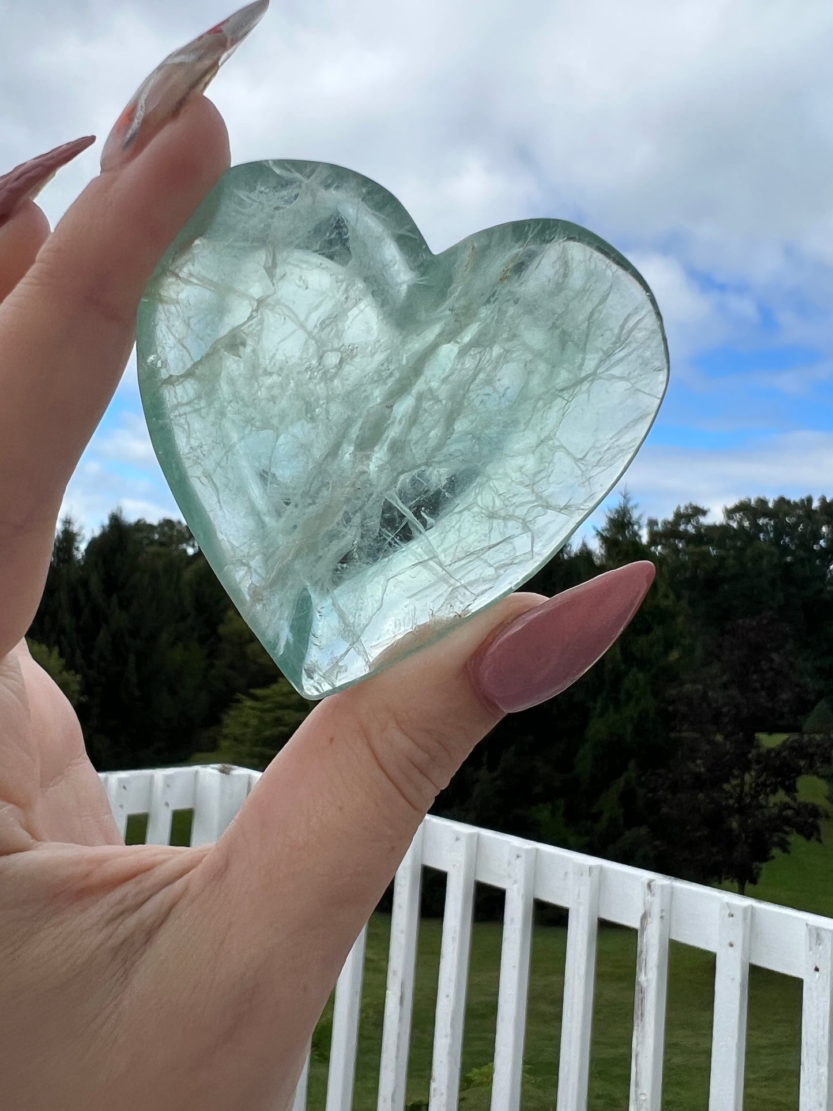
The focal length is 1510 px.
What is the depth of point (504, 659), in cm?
20.1
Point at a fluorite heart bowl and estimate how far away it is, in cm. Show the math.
Pixel: (387, 406)
Opposite edges: (151, 424), (662, 388)
Span in the image = √((662 − 151)² + (424 − 388)²) = 512 px
Physical span ≈ 7.2 cm
Depth = focal length × physical span / span in the image = 1510 × 7.2 / 512 = 21.2 cm
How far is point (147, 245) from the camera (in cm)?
19.9
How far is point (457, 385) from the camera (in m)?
0.21
